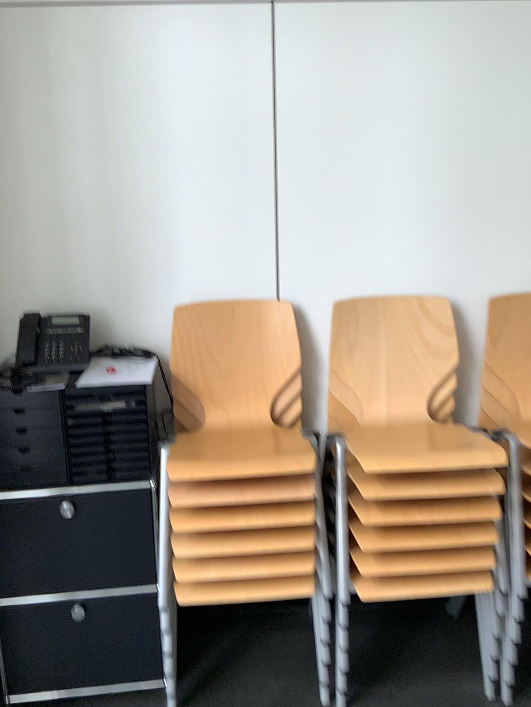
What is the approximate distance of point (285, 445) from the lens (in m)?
2.07

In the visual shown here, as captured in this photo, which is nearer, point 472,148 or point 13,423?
point 13,423

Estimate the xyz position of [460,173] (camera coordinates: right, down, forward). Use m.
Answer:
(0.64, -0.59, 2.17)

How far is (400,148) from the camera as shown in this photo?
2.15 m

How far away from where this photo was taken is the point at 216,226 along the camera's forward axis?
221 centimetres

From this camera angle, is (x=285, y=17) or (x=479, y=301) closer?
(x=285, y=17)

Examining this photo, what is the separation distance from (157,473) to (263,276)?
73 centimetres

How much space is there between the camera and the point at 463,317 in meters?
2.28

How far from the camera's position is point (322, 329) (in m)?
2.26

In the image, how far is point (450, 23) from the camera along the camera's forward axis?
206cm

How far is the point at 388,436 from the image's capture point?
2.10 m

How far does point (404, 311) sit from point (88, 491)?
1.15 meters

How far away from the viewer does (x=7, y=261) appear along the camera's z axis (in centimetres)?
222

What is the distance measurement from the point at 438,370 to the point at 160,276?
3.23ft

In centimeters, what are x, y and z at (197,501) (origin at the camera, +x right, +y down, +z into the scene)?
(-19, 41, 185)

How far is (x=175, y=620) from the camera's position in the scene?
8.06 feet

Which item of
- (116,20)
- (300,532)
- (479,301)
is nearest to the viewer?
(300,532)

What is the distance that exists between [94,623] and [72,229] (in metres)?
1.26

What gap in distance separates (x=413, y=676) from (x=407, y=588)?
0.48 m

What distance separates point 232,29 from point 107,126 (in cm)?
49

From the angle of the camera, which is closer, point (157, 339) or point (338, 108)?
point (338, 108)

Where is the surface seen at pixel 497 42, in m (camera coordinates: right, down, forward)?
(0.73, -0.98, 2.07)

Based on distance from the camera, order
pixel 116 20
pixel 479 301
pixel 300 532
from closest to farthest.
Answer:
1. pixel 300 532
2. pixel 116 20
3. pixel 479 301
